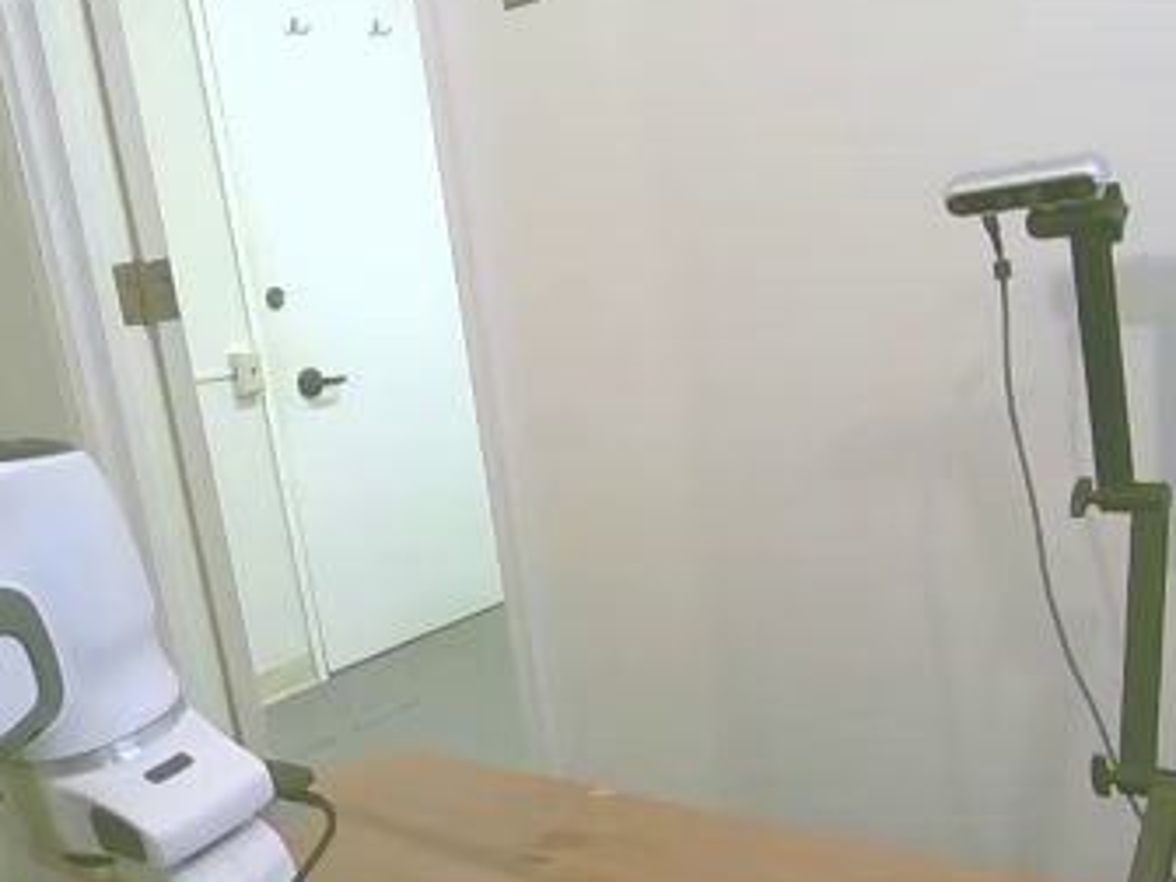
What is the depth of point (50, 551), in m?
0.573
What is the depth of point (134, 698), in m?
0.607
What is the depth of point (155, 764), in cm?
60.8
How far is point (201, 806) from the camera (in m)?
0.587
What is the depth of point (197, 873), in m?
0.584
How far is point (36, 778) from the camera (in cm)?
60.0
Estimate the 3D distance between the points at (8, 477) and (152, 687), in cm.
11.2
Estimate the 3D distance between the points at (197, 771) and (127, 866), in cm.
5.2
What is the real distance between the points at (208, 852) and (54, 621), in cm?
11.8
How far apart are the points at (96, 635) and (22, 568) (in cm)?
4.3
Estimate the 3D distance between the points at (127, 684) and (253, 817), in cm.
8.0
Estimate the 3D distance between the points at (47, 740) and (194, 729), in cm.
6.6
